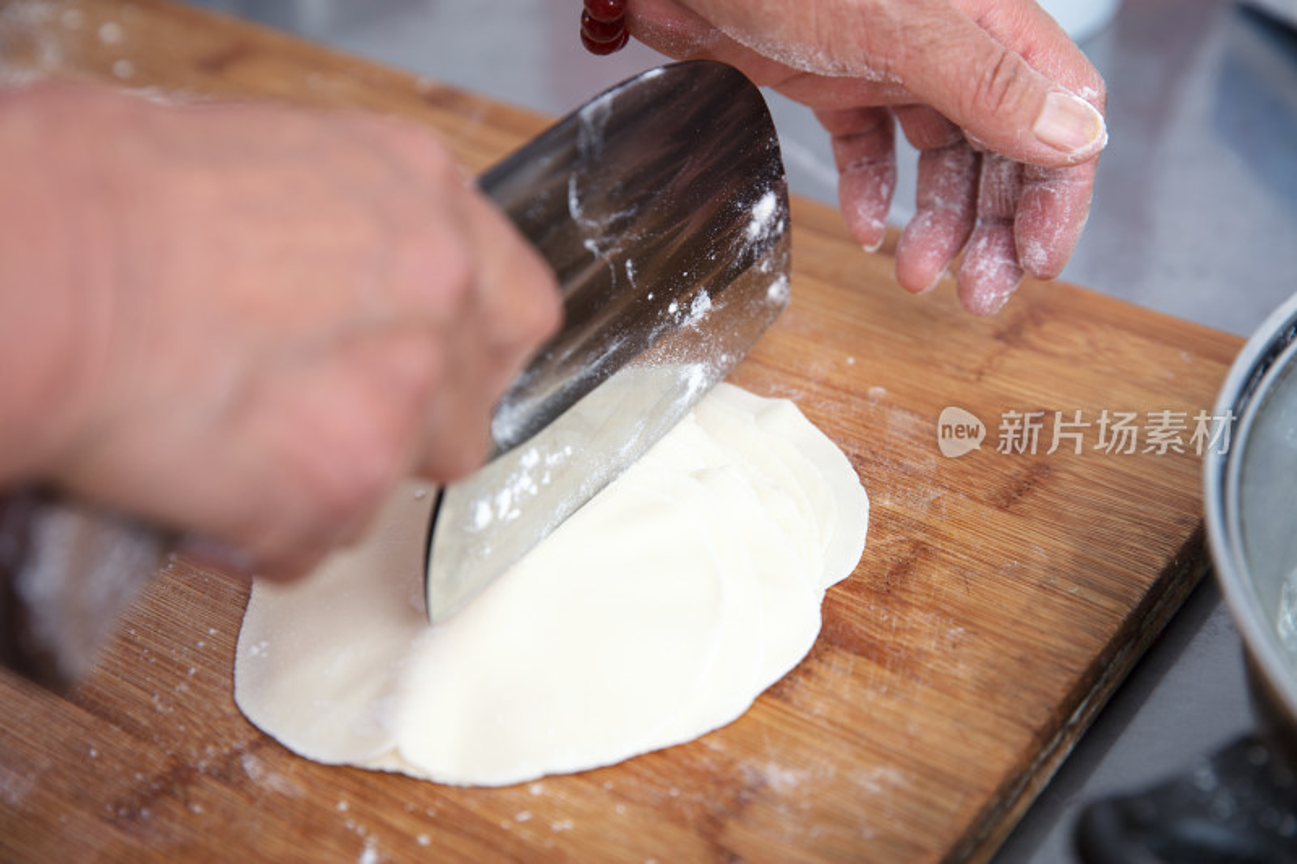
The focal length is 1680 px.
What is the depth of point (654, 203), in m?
0.46
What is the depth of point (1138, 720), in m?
0.45
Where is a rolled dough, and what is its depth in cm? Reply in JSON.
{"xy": [571, 613], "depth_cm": 45.2}
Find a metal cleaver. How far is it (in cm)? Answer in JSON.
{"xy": [629, 299], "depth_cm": 45.9}
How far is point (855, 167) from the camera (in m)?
0.59
